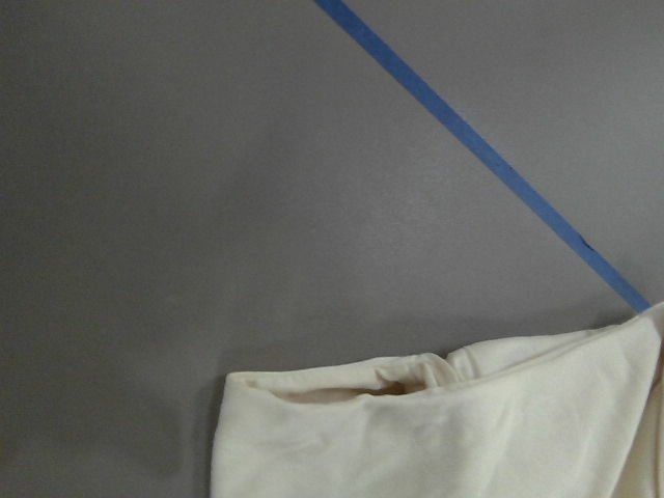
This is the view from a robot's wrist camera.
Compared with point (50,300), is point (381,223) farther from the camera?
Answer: yes
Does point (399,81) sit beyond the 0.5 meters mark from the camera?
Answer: no
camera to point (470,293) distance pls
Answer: 0.224 meters
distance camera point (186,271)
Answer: 0.171 meters
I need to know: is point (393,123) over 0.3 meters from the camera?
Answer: no
